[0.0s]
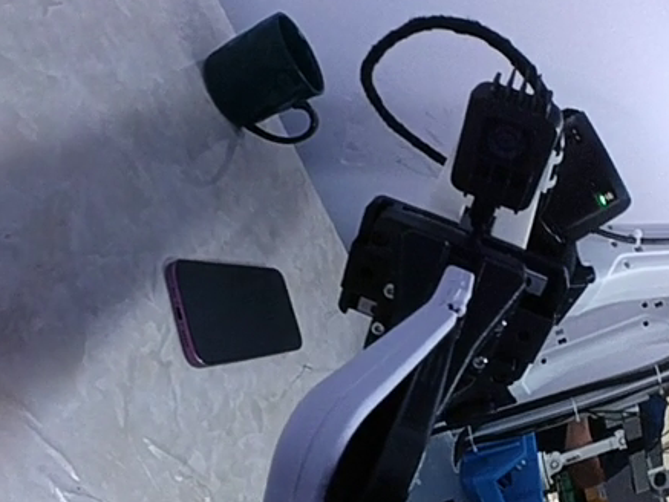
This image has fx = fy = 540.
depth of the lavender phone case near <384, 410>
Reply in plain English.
In camera coordinates, the lavender phone case near <384, 410> has a depth of 0.106 meters.
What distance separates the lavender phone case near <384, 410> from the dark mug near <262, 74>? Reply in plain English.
The dark mug near <262, 74> lies at a distance from the lavender phone case near <384, 410> of about 0.409 meters.
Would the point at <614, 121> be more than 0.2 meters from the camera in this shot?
yes
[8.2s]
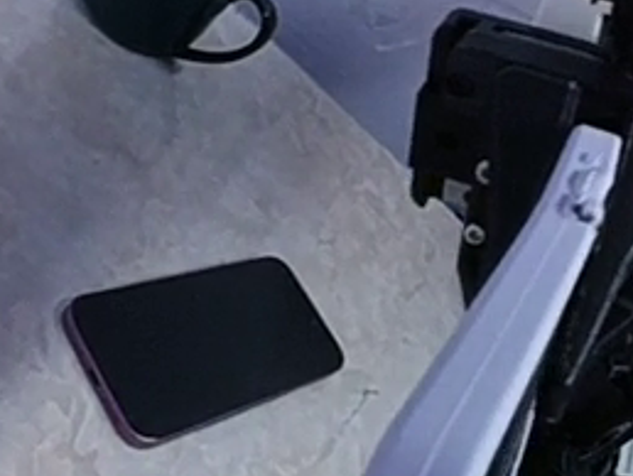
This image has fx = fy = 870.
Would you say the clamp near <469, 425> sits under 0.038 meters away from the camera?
no
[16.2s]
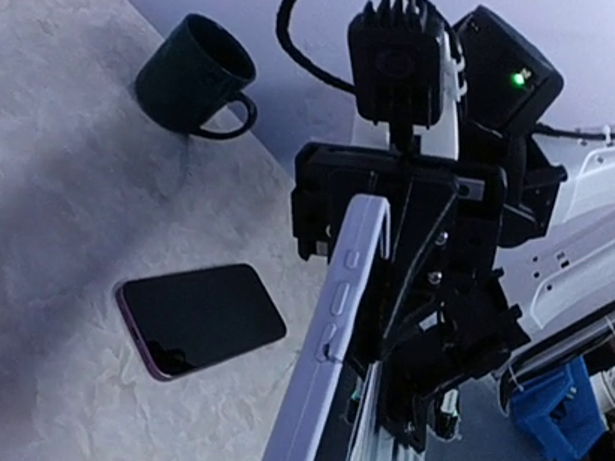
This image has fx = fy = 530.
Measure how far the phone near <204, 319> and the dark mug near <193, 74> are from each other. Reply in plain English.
The segment joining the phone near <204, 319> and the dark mug near <193, 74> has a length of 0.219 meters.
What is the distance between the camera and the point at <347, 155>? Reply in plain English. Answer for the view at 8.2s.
The camera sees the point at <347, 155> at a depth of 0.605 meters.
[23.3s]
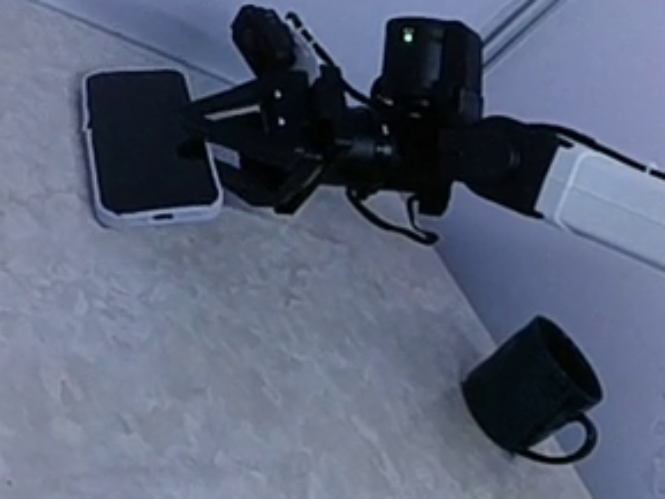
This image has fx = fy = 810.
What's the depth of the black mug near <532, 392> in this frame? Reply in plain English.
The black mug near <532, 392> appears at a camera distance of 0.624 meters.
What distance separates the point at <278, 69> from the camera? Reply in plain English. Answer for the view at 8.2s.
The point at <278, 69> has a depth from the camera of 0.614 meters.
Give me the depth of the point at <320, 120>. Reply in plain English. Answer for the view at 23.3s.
Measured from the camera, the point at <320, 120> is 0.521 meters away.
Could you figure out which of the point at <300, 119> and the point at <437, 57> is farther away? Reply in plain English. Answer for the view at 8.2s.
Of the pair the point at <300, 119> and the point at <437, 57>, the one farther out is the point at <300, 119>.
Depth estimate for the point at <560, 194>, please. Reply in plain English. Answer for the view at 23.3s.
The image puts the point at <560, 194> at a depth of 0.512 meters.
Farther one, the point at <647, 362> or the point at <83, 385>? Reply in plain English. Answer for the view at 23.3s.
Between the point at <647, 362> and the point at <83, 385>, the more distant from the lens is the point at <647, 362>.
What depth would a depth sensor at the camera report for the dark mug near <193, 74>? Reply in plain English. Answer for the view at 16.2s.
The image puts the dark mug near <193, 74> at a depth of 0.448 meters.
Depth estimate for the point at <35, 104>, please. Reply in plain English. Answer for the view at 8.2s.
From the lens, the point at <35, 104> is about 0.420 meters away.
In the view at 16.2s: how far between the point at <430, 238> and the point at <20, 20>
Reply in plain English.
The vector from the point at <430, 238> to the point at <20, 20> has a length of 0.407 meters.
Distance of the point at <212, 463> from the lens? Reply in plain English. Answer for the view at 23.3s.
From where the picture was taken, the point at <212, 463> is about 0.389 meters away.
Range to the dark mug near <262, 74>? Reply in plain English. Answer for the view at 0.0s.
Relative to the camera, the dark mug near <262, 74> sits at a depth of 0.461 meters.
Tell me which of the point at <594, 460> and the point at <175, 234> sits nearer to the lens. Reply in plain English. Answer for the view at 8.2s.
Comparing how far the point at <594, 460> and the point at <175, 234> are from the camera, the nearer is the point at <175, 234>.
